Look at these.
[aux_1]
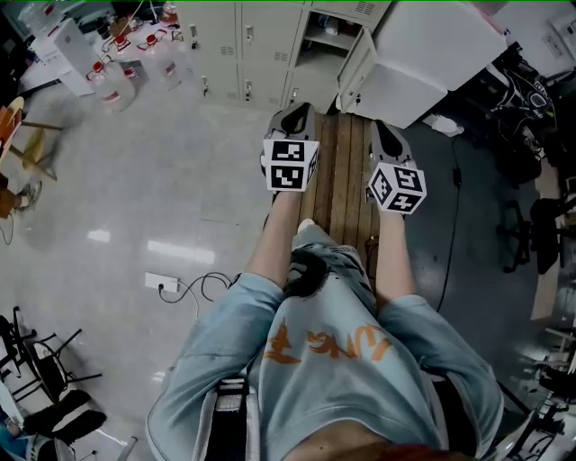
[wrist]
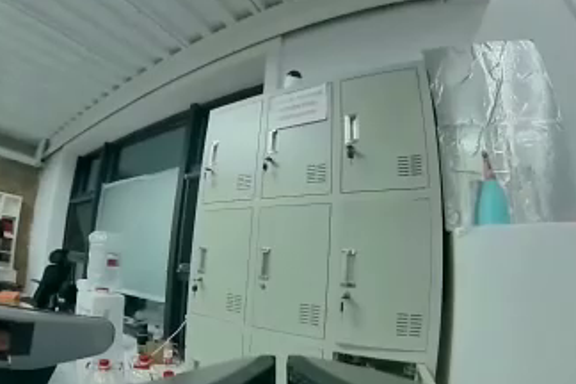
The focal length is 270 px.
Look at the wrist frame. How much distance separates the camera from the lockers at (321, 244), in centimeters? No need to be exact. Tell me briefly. I'd estimate 78 cm.
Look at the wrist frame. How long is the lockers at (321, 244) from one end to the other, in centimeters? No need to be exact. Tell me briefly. around 39 cm
